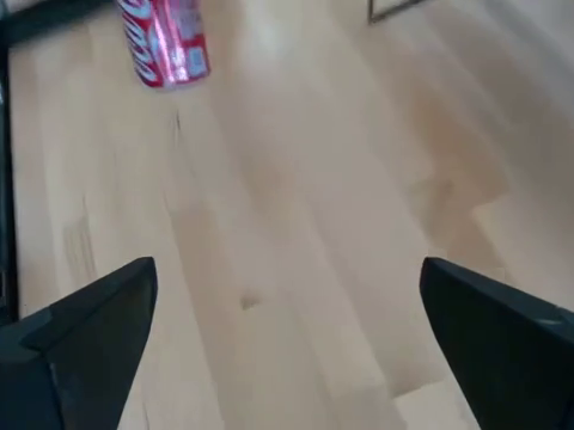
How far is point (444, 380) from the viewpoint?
327mm

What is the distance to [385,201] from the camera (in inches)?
15.76

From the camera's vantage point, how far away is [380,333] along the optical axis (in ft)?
1.14

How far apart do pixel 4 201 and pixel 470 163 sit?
1.783 feet

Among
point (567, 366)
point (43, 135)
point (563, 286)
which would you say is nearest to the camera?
point (567, 366)

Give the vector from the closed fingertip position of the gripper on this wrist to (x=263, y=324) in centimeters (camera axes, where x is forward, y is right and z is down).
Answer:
(25.4, -2.4, 8.3)

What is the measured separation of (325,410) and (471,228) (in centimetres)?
21.1

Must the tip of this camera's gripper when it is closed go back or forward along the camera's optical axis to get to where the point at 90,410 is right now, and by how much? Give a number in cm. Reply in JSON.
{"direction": "back", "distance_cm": 4.1}

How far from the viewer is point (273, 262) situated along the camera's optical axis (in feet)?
1.27

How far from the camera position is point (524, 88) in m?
0.43

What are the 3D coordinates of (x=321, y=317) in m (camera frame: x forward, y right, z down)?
(0.360, 0.030, 0.093)

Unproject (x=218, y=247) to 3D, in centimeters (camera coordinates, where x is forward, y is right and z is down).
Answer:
(40.2, -7.2, 3.4)

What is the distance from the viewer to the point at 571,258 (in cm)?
35.6

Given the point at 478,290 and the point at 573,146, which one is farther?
the point at 573,146

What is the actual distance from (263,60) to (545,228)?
0.37 meters

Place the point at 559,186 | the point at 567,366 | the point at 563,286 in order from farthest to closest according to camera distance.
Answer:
1. the point at 559,186
2. the point at 563,286
3. the point at 567,366

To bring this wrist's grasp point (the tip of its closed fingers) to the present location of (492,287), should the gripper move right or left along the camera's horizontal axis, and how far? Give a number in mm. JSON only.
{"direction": "right", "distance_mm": 44}

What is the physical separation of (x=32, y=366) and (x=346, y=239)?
1.146 ft

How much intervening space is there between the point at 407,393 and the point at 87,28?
0.66m

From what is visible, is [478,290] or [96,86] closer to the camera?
[478,290]

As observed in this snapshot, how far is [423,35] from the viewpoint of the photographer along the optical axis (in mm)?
487

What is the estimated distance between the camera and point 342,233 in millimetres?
391

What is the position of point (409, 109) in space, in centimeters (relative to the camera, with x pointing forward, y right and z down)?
(44.4, 13.4, -11.7)

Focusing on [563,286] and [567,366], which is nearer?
[567,366]

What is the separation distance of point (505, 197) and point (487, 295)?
1.127 ft

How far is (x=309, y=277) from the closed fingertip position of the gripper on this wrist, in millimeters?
271

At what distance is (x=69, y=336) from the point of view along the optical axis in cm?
6.1
